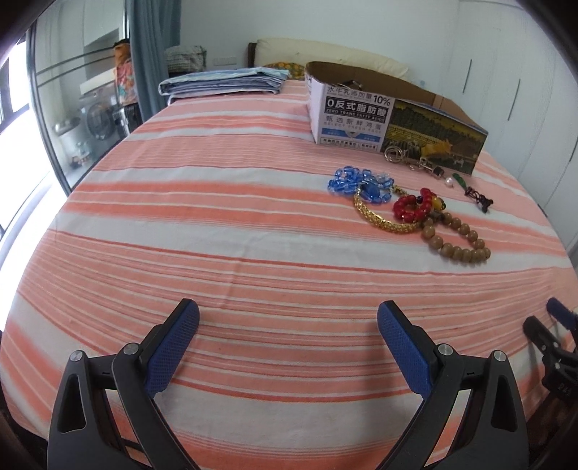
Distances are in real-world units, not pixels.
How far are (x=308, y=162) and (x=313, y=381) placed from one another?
0.651ft

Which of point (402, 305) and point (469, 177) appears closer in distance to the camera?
point (402, 305)

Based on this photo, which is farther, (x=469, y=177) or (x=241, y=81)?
(x=241, y=81)

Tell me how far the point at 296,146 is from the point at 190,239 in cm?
16.7

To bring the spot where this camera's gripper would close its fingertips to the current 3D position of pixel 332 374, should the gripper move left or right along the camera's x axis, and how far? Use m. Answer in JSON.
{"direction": "right", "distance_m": 0.022}

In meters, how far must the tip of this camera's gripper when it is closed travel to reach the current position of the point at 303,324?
0.023

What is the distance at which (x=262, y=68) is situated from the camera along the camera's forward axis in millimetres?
538

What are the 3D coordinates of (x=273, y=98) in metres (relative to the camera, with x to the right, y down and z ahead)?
(-0.029, -0.299, 0.407)

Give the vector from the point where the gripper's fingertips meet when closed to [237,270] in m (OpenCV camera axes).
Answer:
(-0.030, -0.016, 0.001)

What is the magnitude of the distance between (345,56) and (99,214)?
2419 millimetres

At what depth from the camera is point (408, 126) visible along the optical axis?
0.729 ft

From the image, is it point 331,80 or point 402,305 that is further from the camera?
point 331,80

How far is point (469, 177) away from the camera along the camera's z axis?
258 millimetres

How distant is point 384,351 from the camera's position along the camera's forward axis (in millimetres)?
101

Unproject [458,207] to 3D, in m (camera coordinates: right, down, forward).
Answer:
(0.196, -0.036, 0.198)

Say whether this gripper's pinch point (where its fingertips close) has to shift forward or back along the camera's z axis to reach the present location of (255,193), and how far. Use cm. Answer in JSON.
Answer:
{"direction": "forward", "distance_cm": 5.0}

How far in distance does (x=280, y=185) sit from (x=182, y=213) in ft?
0.280

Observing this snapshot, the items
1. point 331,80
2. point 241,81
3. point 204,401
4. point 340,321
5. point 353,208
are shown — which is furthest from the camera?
point 241,81

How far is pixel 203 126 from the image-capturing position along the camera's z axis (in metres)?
0.284

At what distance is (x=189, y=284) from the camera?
0.122 m

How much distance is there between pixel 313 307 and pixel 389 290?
0.051 metres

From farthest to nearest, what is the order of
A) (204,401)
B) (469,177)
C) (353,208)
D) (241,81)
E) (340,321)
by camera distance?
(241,81), (469,177), (353,208), (340,321), (204,401)

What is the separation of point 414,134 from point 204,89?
46.1 centimetres

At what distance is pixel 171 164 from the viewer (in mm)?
211

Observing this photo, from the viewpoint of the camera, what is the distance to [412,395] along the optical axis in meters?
0.083

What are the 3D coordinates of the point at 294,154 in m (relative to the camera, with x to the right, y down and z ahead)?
(0.008, -0.092, 0.232)

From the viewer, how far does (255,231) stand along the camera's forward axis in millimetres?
153
